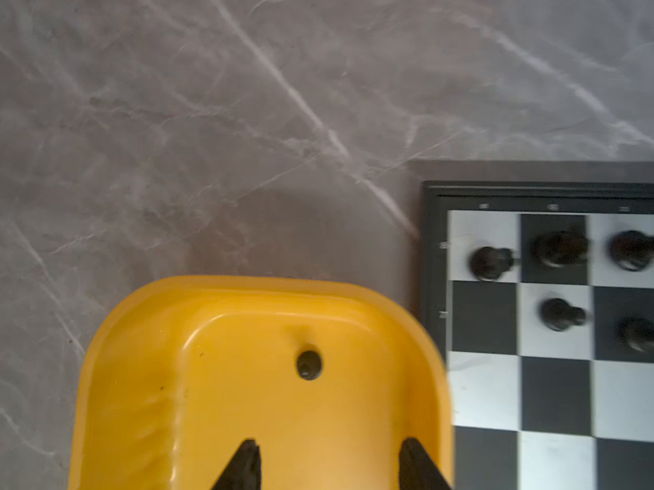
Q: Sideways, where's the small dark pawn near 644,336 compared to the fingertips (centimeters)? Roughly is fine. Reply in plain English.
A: Should be 15 centimeters right.
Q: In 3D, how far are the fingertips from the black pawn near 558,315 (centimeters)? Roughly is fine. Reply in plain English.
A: Estimated at 14 centimeters.
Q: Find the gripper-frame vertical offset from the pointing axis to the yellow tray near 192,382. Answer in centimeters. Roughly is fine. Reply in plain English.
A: The gripper should go 7 centimeters down.
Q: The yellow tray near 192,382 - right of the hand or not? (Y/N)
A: N
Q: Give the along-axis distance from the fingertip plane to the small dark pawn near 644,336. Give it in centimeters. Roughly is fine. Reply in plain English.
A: 7 centimeters from the fingertips.
